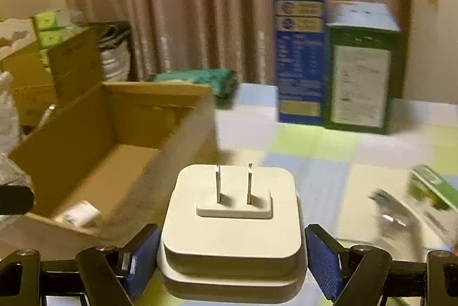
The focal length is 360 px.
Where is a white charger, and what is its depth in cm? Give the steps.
Location: (232, 232)
Opposite edges: (161, 233), (303, 233)
Size in pixels = 303 - 161 = 142 px
Actual size ≈ 4.9 cm
Distance = focal length · actual size / size in pixels = 360 · 4.9 / 142 = 12.4 cm
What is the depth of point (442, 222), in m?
0.40
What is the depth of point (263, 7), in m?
1.55
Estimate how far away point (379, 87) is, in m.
0.59
